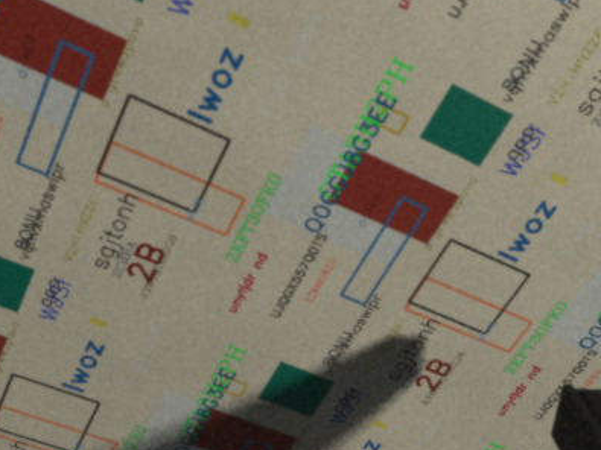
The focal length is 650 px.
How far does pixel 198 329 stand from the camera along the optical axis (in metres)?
0.12

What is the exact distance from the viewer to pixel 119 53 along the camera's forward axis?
0.09 m

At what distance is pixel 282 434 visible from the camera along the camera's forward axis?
0.13 meters

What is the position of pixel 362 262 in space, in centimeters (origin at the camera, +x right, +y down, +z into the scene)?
(1.0, 0.6, 11.1)

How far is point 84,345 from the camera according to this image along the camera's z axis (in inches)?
4.50

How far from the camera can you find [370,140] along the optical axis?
0.332 feet

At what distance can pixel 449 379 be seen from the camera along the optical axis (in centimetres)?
12.4

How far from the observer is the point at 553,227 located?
0.11m

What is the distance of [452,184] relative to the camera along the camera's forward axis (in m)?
0.11

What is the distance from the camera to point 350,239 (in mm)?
109
